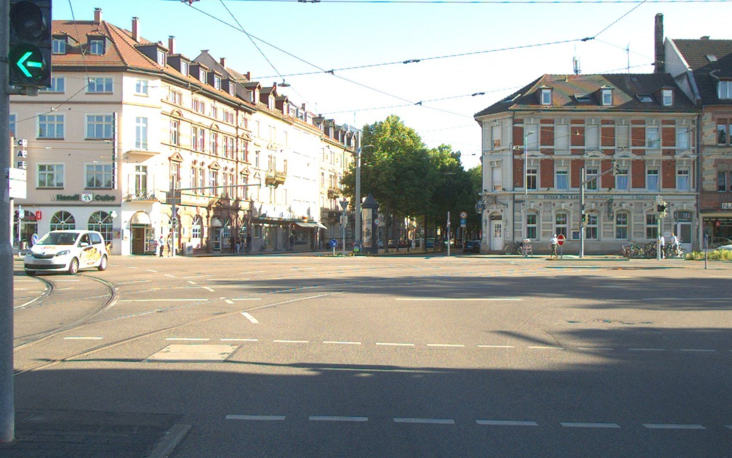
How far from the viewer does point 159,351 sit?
8.42 metres

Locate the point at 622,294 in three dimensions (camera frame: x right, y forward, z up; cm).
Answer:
(625, 1687, -153)

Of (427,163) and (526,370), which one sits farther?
(427,163)

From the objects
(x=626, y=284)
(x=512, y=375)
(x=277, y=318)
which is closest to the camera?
(x=512, y=375)

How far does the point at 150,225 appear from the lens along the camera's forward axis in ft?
189

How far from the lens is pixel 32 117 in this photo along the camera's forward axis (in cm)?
5562

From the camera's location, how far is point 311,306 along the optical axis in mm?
13500

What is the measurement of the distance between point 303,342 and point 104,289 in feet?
33.0

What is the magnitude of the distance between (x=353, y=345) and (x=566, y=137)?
5122cm

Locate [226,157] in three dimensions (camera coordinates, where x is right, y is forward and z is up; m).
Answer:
(-14.15, 70.10, 6.93)

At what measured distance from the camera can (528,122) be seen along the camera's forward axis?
5661 centimetres

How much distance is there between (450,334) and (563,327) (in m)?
2.12

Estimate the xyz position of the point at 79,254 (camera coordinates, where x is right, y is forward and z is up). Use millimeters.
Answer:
(-9854, 23765, -835)

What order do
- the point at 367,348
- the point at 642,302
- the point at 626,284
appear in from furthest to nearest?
1. the point at 626,284
2. the point at 642,302
3. the point at 367,348

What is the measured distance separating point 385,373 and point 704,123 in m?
57.5

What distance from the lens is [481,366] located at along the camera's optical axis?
7910 millimetres

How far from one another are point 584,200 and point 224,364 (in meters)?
52.9

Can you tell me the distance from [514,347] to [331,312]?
4118 mm

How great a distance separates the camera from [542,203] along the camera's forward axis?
56.5 metres

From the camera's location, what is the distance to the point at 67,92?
55654 mm

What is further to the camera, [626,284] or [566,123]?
[566,123]

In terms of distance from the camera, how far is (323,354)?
331 inches

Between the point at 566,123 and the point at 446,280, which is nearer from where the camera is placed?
the point at 446,280
